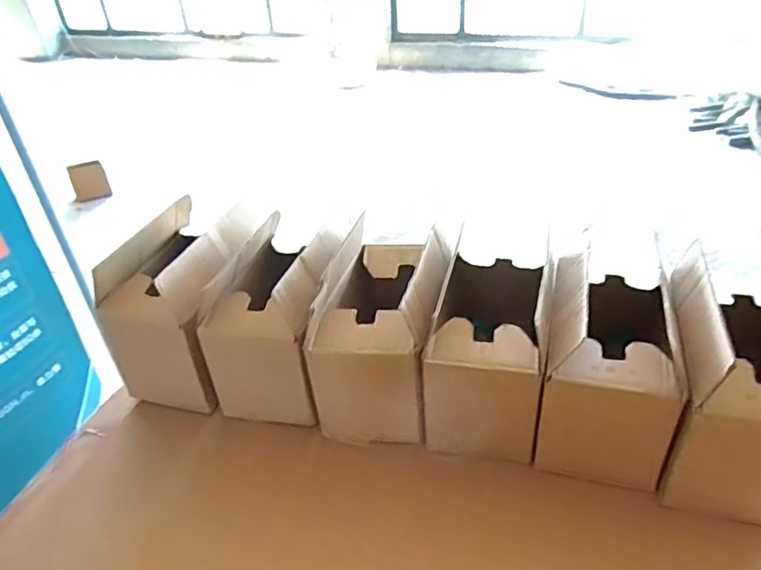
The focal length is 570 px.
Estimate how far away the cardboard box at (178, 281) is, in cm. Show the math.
Endpoints: (247, 200), (177, 408)
Real size ≈ 31.5 cm
Size in the image = √((247 − 177)² + (408 − 200)²) = 219 px
Depth = focal length × real size ÷ size in the image = 570 × 31.5 ÷ 219 = 82.0 cm
